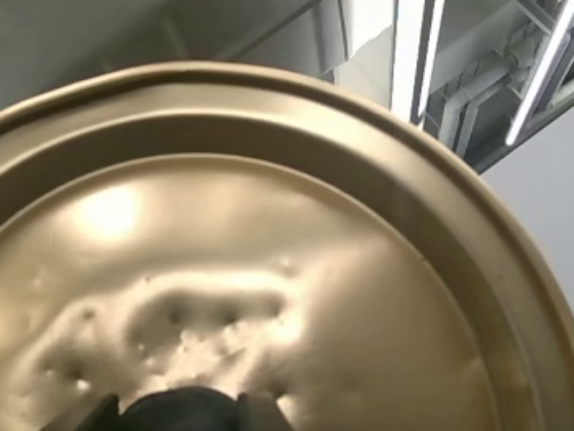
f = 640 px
Operator: Compare the spot at (15,79) with the spot at (532,115): which one is closer to the camera? Use a full sentence.
Robot: In this photo, of the spot at (15,79) and the spot at (532,115), the one closer to the camera is the spot at (15,79).
Operator: In this image, which is closer: the spot at (246,36) or the spot at (448,117)? Use a full sentence.
Robot: Between the spot at (246,36) and the spot at (448,117), the lens is nearest to the spot at (246,36).
Operator: Depth of the spot at (443,107) from the viewer? Use a full sentence.
Robot: Looking through the camera, the spot at (443,107) is about 3.33 metres away.
Operator: Which object has the greater depth, the spot at (450,40) or the spot at (489,120)? Use a full sentence.
Robot: Comparing how far the spot at (450,40) and the spot at (489,120) are from the camera, the farther is the spot at (489,120).
